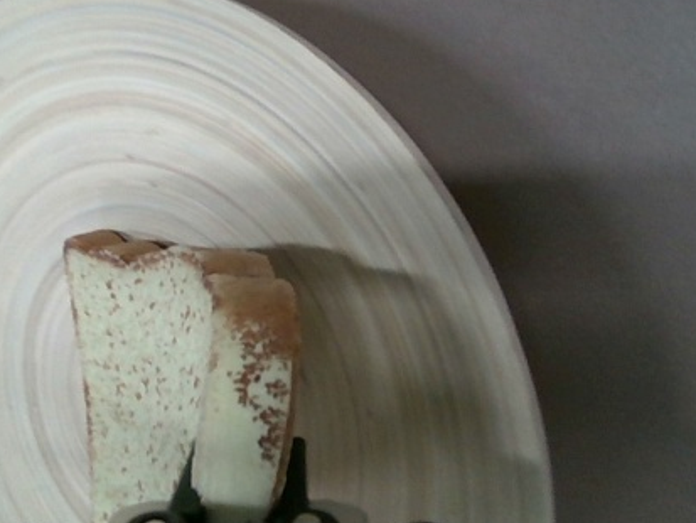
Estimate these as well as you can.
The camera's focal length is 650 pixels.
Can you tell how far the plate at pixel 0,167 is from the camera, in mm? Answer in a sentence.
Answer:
The distance between the lens and the plate at pixel 0,167 is 239 mm.
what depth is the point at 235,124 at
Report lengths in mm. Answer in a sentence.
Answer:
Seen from the camera, the point at 235,124 lies at a depth of 187 mm.
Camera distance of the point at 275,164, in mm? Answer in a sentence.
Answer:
The distance between the lens and the point at 275,164 is 184 mm.
